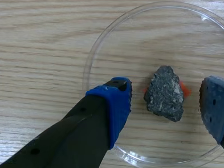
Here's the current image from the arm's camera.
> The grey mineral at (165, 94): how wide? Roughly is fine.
2 centimetres
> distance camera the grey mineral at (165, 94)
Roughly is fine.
11 centimetres
